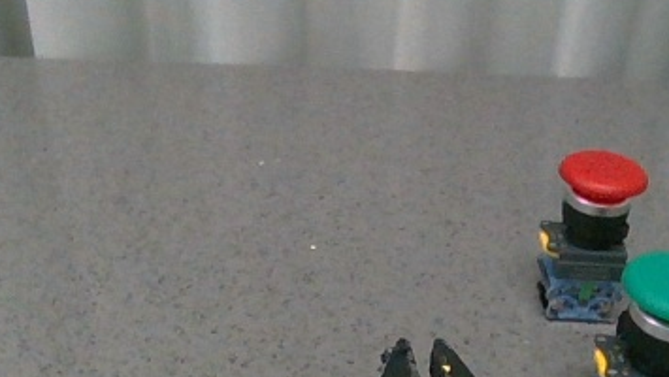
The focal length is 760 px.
- the red button width: 3.6 cm
